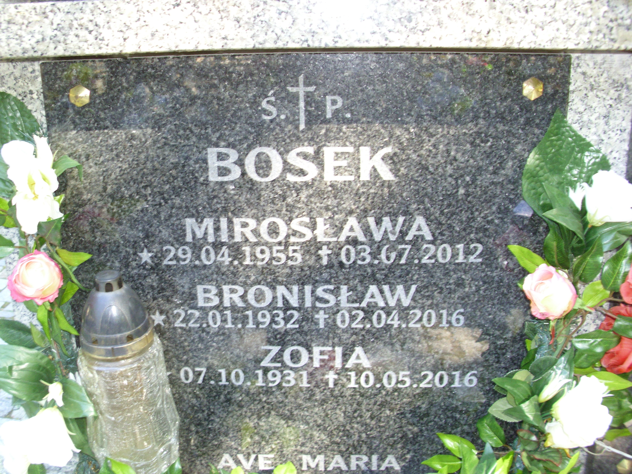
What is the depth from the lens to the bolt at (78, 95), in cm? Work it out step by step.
Edge pixels: (79, 84), (79, 106)
Physical size across the line of sight ~ 2.6 cm
Apparent size = 106 - 84 = 22 px
Focal length ~ 640 px
Distance = focal length * physical size / apparent size = 640 * 2.6 / 22 = 75.6 cm
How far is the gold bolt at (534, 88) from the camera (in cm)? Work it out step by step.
Edge pixels: (532, 76), (532, 100)
Physical size across the line of sight ~ 2.7 cm
Apparent size = 100 - 76 = 24 px
Distance = focal length * physical size / apparent size = 640 * 2.7 / 24 = 72.0 cm
